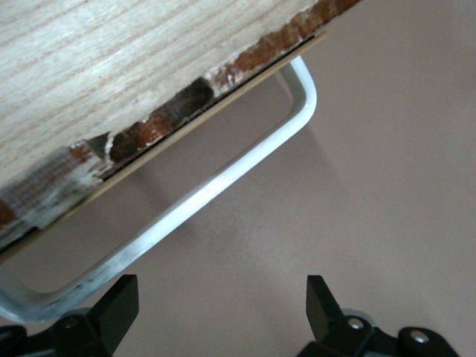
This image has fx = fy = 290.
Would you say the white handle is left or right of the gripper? left
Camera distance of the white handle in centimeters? 10.9 cm
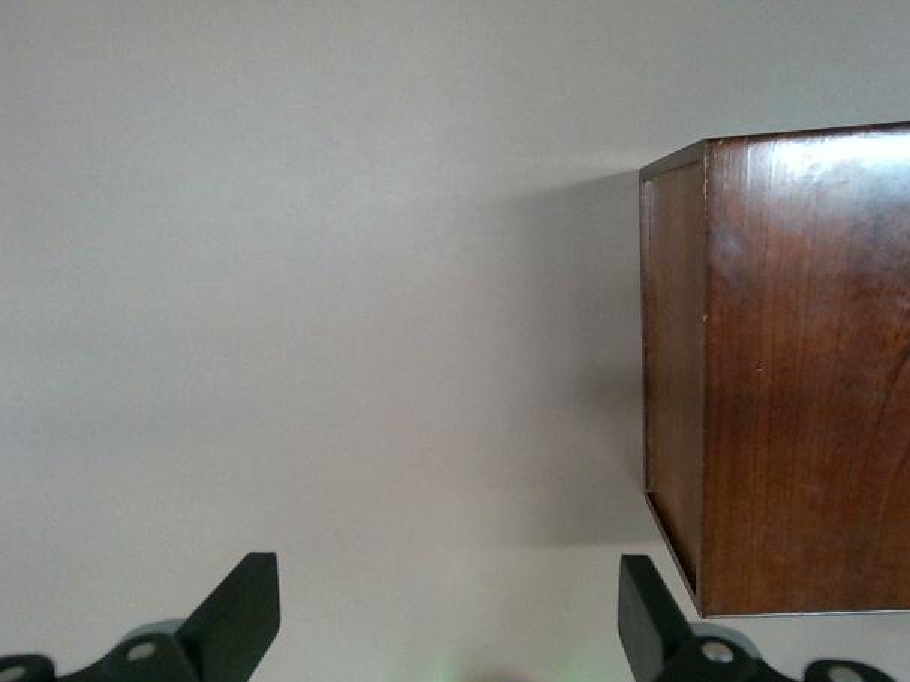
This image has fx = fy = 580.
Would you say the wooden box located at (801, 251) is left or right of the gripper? right
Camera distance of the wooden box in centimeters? 37.3 cm
